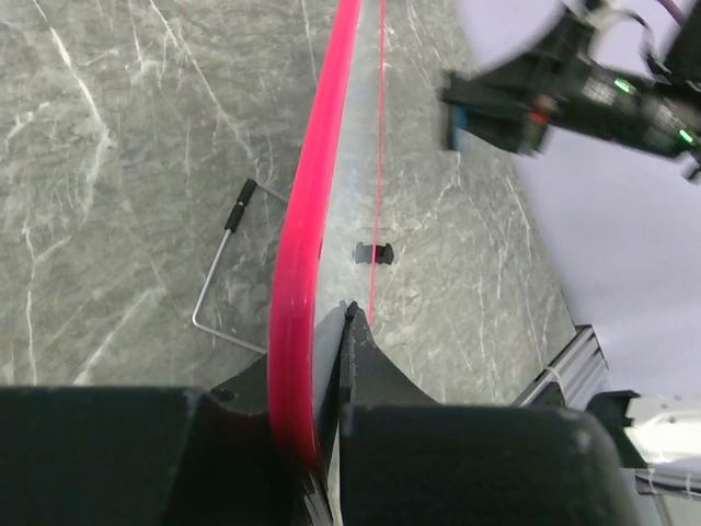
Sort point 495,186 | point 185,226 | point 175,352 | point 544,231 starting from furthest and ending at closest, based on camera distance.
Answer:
point 544,231 > point 495,186 > point 185,226 > point 175,352

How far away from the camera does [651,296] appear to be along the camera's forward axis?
716 millimetres

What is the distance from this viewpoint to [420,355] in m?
0.514

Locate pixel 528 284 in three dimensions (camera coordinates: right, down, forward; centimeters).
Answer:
(29.4, 3.0, 70.0)

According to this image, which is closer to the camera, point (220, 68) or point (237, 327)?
point (237, 327)

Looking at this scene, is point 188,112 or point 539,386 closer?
point 188,112

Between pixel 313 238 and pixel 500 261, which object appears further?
pixel 500 261

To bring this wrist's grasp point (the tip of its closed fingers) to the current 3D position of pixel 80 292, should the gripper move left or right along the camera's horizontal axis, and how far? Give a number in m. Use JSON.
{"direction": "left", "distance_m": 0.193}

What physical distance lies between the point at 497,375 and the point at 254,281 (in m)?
0.383

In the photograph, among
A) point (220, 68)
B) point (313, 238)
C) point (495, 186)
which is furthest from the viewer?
point (495, 186)

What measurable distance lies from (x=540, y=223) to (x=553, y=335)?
20.2cm

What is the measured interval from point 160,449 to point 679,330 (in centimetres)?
88.0

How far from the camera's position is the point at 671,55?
0.320m

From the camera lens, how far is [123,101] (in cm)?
36.2

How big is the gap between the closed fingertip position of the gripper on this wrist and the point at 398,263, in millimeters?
381

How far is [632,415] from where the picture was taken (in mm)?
491

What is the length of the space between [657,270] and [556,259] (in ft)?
0.501

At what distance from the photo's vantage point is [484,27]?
77.6cm

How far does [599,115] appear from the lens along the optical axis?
35.1 centimetres

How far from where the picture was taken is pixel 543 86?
351 millimetres

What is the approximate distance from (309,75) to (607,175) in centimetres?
52.4

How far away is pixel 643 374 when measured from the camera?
2.512ft

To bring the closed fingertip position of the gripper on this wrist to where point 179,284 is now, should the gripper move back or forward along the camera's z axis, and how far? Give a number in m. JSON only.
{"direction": "forward", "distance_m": 0.210}

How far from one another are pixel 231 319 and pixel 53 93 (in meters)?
0.227

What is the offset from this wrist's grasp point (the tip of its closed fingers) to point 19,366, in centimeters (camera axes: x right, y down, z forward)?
(-21.5, 5.0, 13.5)

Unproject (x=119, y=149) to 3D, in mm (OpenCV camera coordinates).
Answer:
(-190, -97, 353)

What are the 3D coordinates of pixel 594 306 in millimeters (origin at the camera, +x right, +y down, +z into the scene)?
(456, 75, 790)
